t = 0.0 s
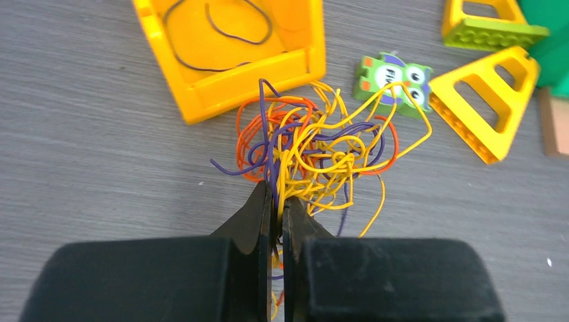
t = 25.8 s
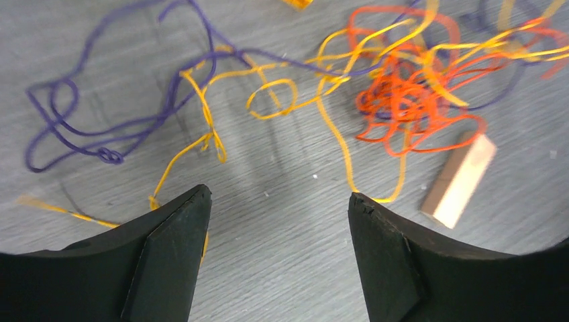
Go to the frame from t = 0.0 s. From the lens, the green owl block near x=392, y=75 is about 26.3 cm away.
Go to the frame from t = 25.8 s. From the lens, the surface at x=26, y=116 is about 13.7 cm away.
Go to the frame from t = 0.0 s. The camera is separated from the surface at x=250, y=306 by 6.2 cm.
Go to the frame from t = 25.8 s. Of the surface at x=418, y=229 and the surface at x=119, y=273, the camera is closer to the surface at x=119, y=273.
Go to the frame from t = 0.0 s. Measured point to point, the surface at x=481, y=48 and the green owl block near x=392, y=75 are 13.0 cm apart.
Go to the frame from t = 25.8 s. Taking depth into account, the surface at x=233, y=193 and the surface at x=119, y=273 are 10.9 cm apart.
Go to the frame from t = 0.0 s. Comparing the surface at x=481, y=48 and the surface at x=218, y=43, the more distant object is the surface at x=481, y=48.
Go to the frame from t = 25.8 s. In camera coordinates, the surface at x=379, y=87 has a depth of 17.7 cm.
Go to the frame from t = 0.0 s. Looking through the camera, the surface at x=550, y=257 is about 25.8 cm away.
